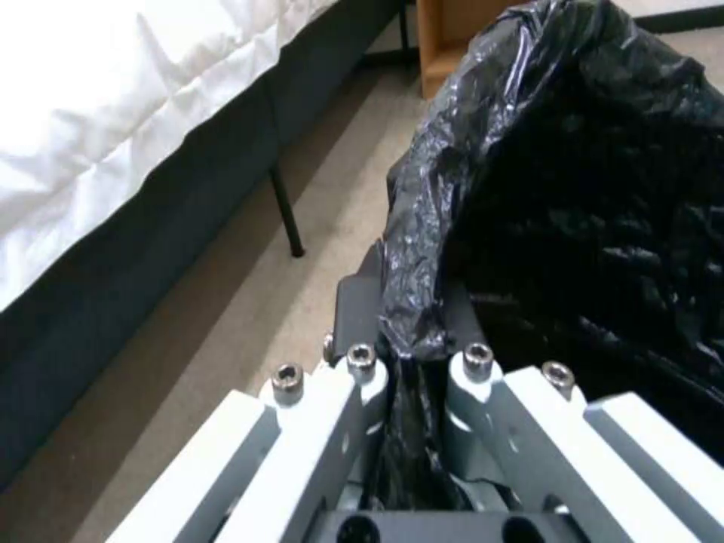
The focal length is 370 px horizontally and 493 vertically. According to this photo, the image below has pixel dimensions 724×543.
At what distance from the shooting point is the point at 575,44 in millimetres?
133

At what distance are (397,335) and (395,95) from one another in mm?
1361

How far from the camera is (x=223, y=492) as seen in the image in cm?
6.9

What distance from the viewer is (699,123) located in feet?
0.493

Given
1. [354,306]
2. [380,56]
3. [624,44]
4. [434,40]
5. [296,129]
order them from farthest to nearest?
[380,56]
[434,40]
[296,129]
[624,44]
[354,306]

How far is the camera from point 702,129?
0.496ft

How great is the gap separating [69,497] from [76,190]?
0.415 meters

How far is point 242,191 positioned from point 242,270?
0.250m

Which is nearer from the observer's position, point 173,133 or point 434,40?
point 173,133

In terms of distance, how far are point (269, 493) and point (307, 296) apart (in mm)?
692

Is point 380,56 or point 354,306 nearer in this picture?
point 354,306

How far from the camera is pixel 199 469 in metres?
0.069

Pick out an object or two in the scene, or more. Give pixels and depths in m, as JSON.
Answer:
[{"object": "crinkly black bag", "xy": [588, 188], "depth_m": 0.178}]

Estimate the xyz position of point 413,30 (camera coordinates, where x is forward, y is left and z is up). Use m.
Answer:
(1.515, -0.215, 0.735)

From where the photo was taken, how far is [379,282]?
123 millimetres

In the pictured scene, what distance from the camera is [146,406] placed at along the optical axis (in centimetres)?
64.3

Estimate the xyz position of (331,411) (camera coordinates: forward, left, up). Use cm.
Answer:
(7.8, 0.6, -2.3)

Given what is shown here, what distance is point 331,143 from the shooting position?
3.922 feet
